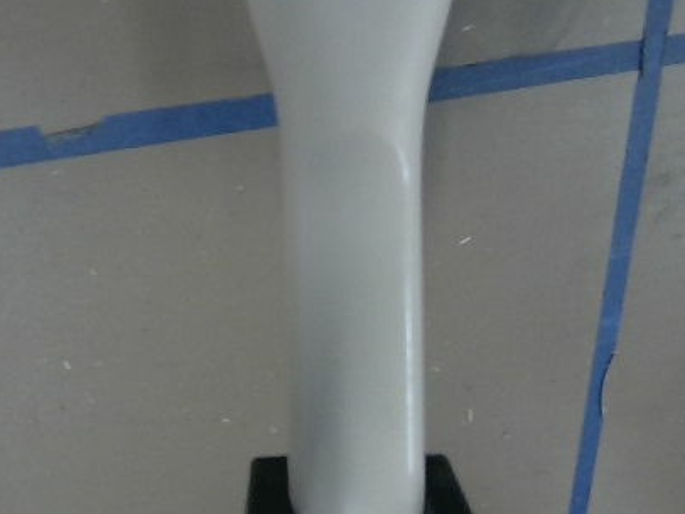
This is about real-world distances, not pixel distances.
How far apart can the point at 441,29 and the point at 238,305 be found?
0.132 metres

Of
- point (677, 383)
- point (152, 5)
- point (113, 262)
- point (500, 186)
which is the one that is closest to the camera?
point (152, 5)

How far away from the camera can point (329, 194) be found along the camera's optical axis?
0.418 ft

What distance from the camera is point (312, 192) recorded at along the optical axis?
128 mm

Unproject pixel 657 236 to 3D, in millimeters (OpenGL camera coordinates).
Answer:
(114, 8, -294)

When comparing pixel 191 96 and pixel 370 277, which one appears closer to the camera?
pixel 370 277

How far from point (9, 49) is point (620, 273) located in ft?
0.726

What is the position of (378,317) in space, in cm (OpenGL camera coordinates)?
(0.6, -1.0, -13.1)

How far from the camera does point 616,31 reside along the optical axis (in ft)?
0.809

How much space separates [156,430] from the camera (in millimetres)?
249

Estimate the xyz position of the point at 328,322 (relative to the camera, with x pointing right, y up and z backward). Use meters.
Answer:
(-0.002, -0.011, -0.131)

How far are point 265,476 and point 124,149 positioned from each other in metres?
0.100

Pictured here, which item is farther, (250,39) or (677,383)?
(677,383)

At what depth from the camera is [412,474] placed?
13.8 centimetres

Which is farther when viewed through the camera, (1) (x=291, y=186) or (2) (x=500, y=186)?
(2) (x=500, y=186)

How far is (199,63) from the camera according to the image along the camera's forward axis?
202 millimetres

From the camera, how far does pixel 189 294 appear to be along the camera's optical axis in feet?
0.759

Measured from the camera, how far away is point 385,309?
13.1cm

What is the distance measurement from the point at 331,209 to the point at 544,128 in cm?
14.5

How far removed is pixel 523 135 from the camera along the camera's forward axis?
0.824 feet

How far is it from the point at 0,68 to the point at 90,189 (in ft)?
0.127

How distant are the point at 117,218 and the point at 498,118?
119 mm

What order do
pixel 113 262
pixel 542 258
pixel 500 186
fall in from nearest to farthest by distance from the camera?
pixel 113 262 < pixel 500 186 < pixel 542 258
